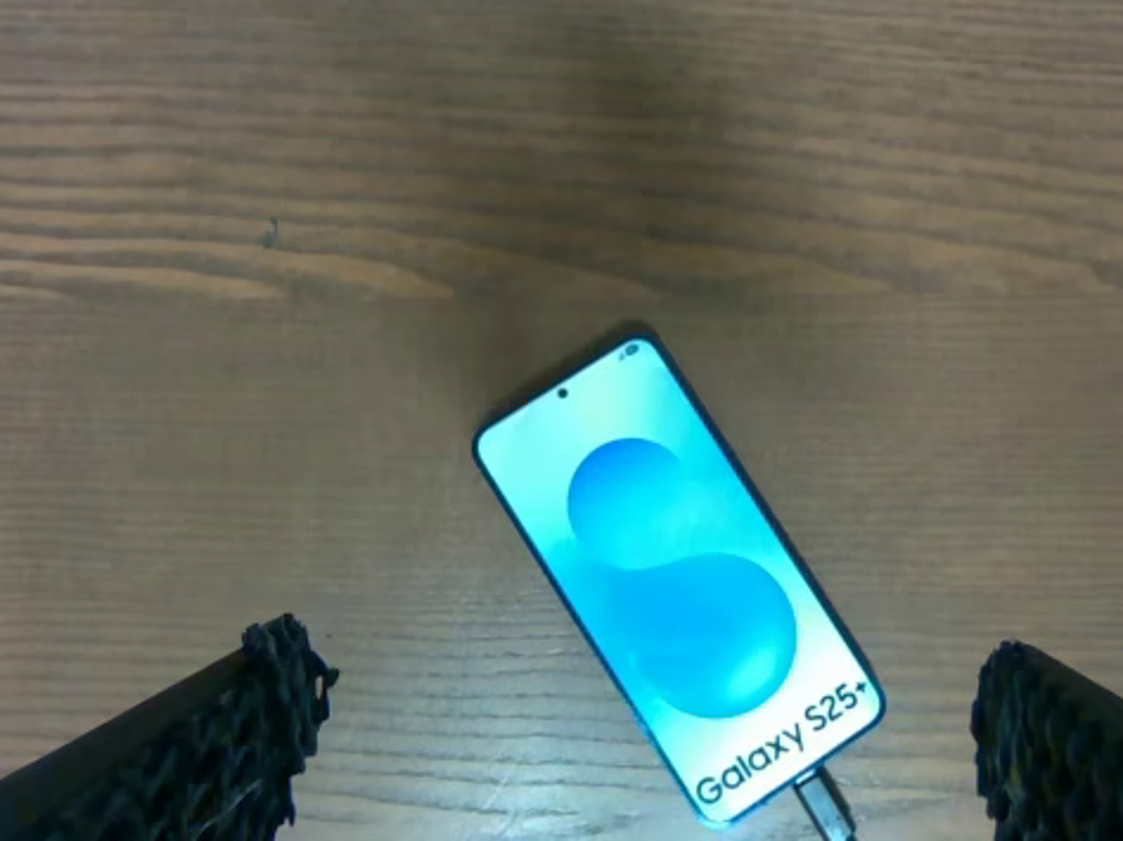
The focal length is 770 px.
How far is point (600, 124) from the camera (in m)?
0.287
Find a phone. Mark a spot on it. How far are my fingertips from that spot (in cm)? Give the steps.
Where the fingertips would meet: pixel (640, 687), depth ≈ 9.5 cm
Phone: pixel (719, 638), depth ≈ 25.8 cm
Ahead = object depth − fingertip depth = 25.8 − 9.5 = 16.3 cm
Right of the fingertips ≈ 2.5 cm
Down from the fingertips ≈ 4.1 cm
Straight-line distance = √(ahead² + right² + down²) = √(16.3² + 2.5² + 4.1²) = 17.0 cm
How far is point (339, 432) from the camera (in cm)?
26.8
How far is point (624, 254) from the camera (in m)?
0.282
